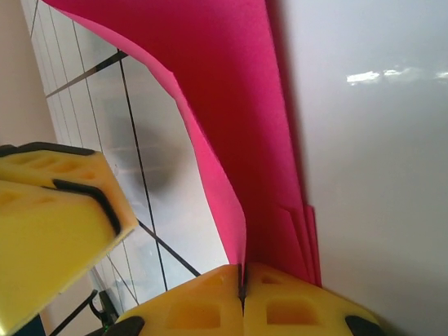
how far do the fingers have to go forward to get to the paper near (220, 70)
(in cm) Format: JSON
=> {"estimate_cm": 1.0}
